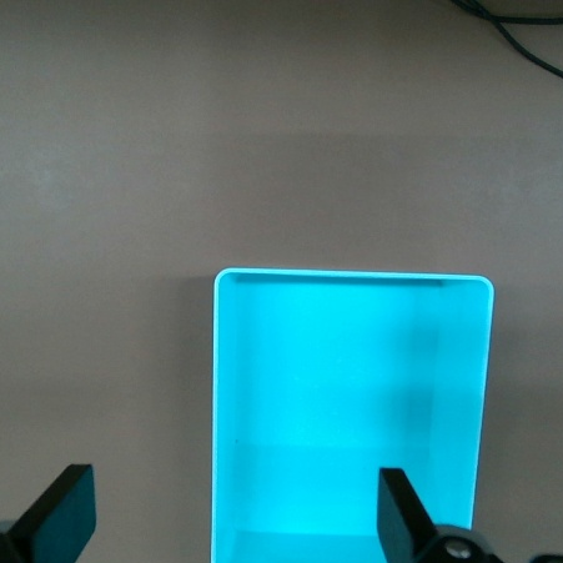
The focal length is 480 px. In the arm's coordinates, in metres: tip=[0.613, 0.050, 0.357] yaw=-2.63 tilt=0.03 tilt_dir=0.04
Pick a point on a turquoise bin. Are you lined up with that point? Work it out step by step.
Turquoise bin: pixel (351, 373)
Going straight down, the gripper lands at: (267, 322)
Offset right in the image ≈ 0.091 m
Offset up in the image ≈ -0.057 m
Image right, in the arm's axes = (cos(yaw), sin(yaw)) = (cos(-2.63), sin(-2.63)) = (-0.872, -0.490)
Image up, in the arm's axes = (-sin(yaw), cos(yaw)) = (0.490, -0.872)
Move = offset right × image right + offset up × image up = 0.091 × (-0.872, -0.490) + (-0.057) × (0.490, -0.872) = (-0.107, 0.005) m
New position = tip + move = (0.613, 0.050) + (-0.107, 0.005) = (0.506, 0.055) m
Length of the move = √((-0.107)² + 0.005²) = 0.107 m
Lined up (within 0.02 m)? 0.107 ≥ 0.02, so no
